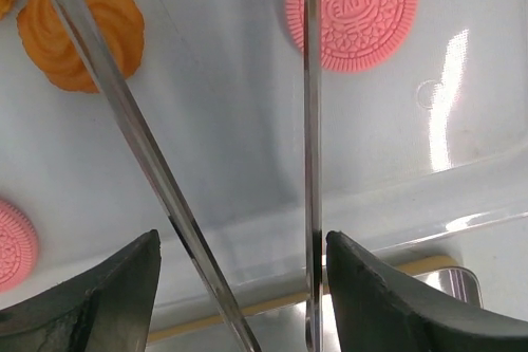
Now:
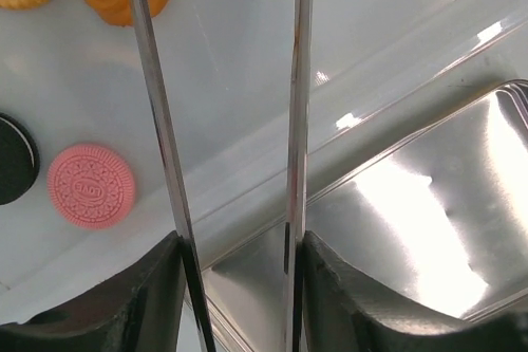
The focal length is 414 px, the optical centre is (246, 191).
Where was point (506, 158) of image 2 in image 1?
hidden
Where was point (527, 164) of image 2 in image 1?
hidden
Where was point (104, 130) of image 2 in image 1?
[14, 188]
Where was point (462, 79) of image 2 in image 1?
[411, 245]
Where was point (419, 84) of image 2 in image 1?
[370, 237]
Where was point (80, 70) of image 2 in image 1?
[2, 116]
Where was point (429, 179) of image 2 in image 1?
hidden
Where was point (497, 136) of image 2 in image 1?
hidden
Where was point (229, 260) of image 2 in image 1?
out of view
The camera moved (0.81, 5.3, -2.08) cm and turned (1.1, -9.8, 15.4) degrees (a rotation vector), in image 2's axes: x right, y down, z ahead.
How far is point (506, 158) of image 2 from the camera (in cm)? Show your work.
In image 1: hidden, so can't triangulate
Depth: about 19.5 cm
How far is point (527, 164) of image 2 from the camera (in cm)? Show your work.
In image 1: hidden, so can't triangulate
Depth: about 19.6 cm
